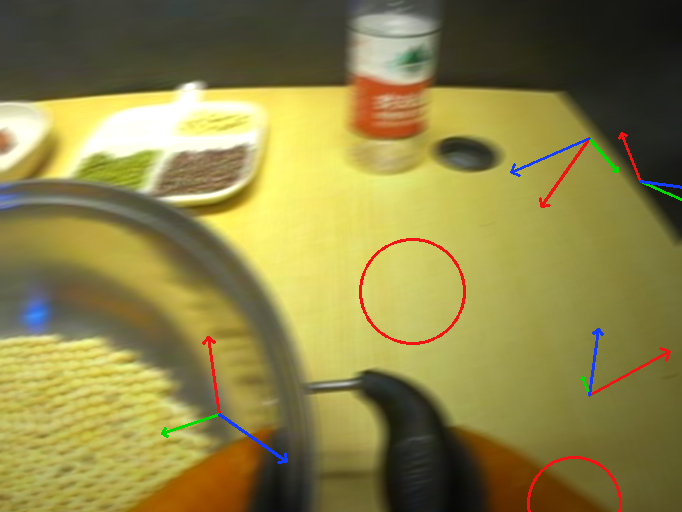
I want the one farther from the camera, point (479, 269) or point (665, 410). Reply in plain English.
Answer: Point (479, 269) is deeper.
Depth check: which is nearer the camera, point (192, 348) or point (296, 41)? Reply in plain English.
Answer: Going with point (192, 348).
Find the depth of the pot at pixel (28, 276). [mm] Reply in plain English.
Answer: Estimated at 229 millimetres.
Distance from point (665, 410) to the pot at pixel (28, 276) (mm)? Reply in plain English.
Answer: About 339 millimetres.
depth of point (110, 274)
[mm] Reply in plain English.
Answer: Looks like 222 millimetres.
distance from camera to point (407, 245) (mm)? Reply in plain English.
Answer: Roughly 342 millimetres from the viewpoint.
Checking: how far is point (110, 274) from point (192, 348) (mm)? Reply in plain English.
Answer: I'd say 56 millimetres.
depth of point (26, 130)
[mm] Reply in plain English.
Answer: The camera is 470 millimetres from point (26, 130).
